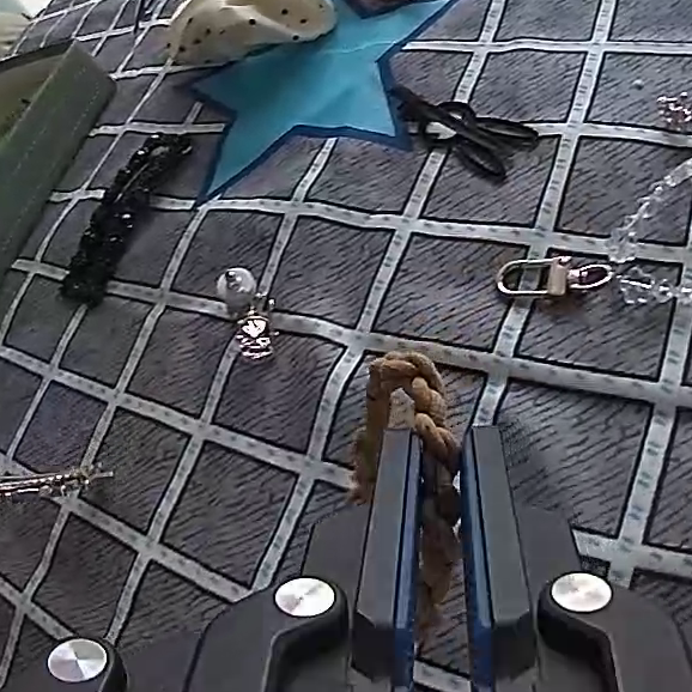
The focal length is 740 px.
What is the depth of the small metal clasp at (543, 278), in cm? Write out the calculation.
Real size ≈ 3.2 cm
Opposite edges: (496, 283), (612, 271)
Apparent size = √((612 - 496)² + (283 - 271)²) = 117 px
Distance from the camera = focal length · real size / apparent size = 740 · 3.2 / 117 = 20.2 cm
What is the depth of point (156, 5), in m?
0.38
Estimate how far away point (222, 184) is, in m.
0.27
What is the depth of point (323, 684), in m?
0.07
